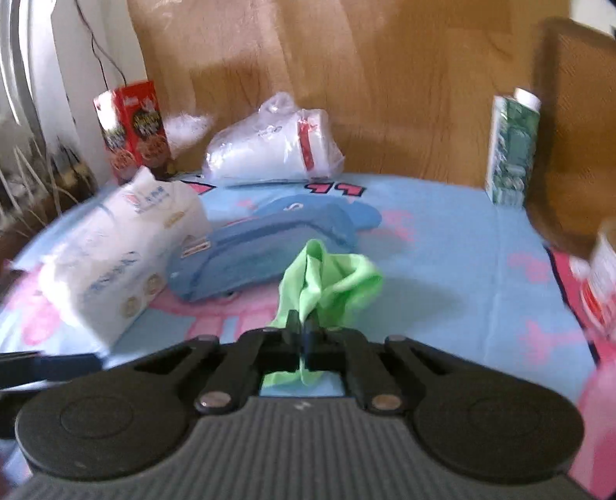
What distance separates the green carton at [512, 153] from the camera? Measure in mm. 233 mm
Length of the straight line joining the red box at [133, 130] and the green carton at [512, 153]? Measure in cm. 53 cm
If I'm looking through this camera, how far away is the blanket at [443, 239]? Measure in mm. 215 mm
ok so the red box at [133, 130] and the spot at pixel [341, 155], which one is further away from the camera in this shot the red box at [133, 130]
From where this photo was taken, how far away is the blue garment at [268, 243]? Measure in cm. 19 cm
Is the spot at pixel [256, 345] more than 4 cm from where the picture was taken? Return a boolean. true
